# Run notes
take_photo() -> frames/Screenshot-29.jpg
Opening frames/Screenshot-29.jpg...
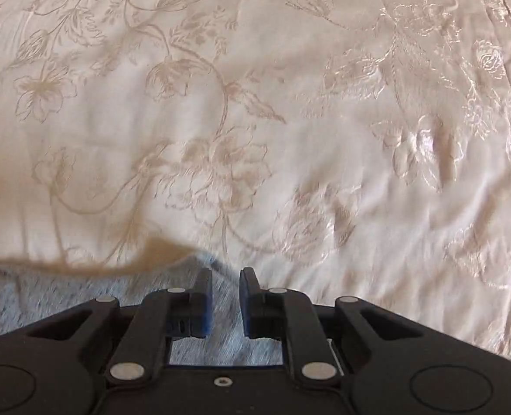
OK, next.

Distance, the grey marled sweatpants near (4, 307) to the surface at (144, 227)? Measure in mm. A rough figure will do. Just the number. 125
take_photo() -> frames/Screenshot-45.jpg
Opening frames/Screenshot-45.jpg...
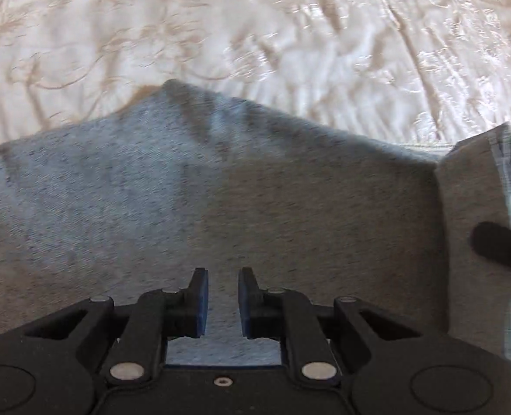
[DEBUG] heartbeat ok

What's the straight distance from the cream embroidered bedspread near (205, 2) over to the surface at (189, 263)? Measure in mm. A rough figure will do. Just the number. 257
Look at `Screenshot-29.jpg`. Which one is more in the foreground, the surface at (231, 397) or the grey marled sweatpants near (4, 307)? surface at (231, 397)
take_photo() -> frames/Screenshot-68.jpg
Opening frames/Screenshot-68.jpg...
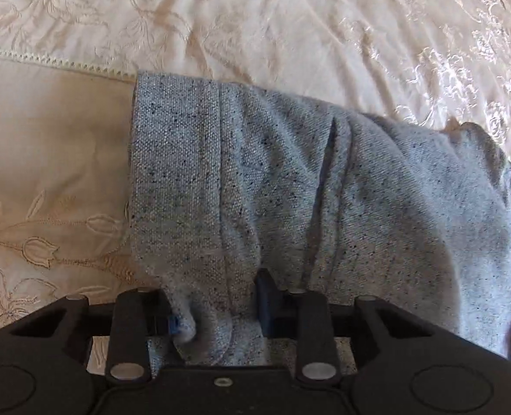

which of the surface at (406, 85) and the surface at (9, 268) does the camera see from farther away surface at (406, 85)
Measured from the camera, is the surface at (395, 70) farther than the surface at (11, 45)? yes
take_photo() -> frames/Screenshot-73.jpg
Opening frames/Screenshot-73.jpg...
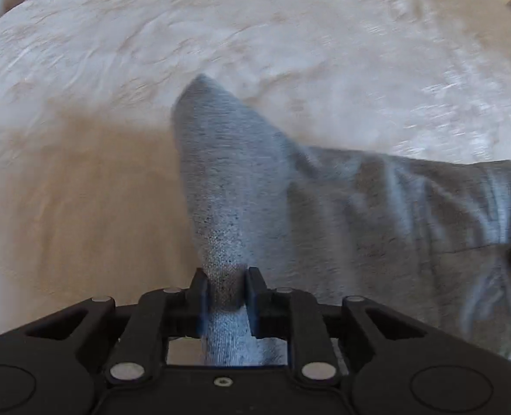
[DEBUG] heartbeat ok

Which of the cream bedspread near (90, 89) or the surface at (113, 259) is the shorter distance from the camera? surface at (113, 259)
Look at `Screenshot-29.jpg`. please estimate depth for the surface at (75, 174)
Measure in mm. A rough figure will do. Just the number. 223
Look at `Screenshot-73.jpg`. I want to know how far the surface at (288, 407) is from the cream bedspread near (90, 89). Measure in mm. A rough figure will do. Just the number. 373
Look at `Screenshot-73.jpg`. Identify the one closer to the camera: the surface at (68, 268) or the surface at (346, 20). surface at (68, 268)
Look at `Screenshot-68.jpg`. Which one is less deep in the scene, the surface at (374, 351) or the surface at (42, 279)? surface at (374, 351)
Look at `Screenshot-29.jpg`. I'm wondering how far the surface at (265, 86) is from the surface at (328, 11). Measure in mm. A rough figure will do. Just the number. 116
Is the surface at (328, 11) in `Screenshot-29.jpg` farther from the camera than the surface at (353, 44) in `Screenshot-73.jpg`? no
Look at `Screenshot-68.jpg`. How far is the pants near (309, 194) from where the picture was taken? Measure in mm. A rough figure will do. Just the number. 155
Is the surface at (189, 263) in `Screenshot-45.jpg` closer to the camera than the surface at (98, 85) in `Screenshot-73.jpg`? yes
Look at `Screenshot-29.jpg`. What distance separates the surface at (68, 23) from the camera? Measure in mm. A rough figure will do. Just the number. 269
